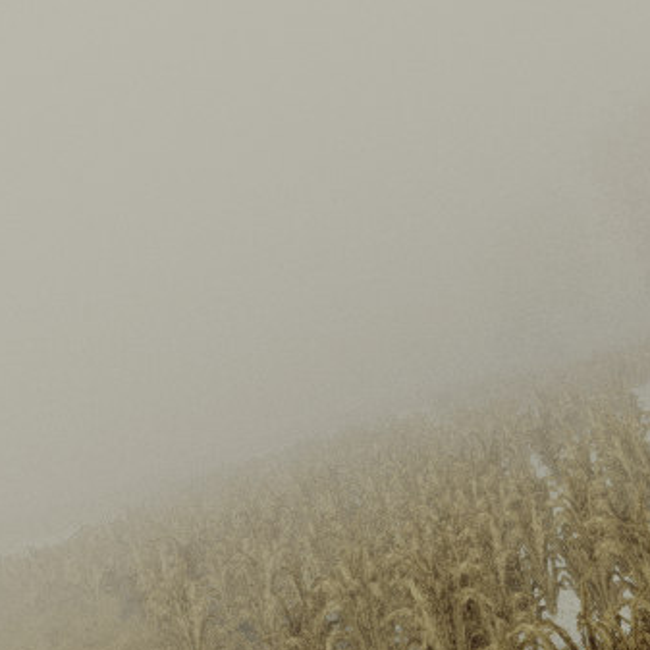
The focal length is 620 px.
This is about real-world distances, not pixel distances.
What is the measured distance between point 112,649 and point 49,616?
233 inches

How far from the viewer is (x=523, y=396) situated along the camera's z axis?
34.6 metres

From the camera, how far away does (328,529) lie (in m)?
12.0

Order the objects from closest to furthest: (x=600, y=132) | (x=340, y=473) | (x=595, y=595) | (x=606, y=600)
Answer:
(x=606, y=600), (x=595, y=595), (x=340, y=473), (x=600, y=132)

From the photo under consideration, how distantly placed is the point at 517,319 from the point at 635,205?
889 inches

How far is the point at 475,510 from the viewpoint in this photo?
10706 mm

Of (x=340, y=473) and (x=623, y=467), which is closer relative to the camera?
(x=623, y=467)

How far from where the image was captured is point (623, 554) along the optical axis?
634cm

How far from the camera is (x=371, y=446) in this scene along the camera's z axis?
81.8ft

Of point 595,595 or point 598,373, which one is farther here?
point 598,373

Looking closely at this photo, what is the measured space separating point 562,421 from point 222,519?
11031 mm

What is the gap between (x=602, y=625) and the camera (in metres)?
4.23

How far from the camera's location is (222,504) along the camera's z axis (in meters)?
21.4

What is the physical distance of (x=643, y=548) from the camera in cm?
629

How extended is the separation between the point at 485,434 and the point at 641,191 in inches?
1161

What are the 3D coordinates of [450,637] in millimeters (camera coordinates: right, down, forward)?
(1352, 3304, 6337)

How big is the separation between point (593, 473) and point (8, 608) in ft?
58.1

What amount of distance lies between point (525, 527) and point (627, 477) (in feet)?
11.9

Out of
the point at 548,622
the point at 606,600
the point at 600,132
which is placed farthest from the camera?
the point at 600,132

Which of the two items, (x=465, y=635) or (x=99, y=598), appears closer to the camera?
(x=465, y=635)
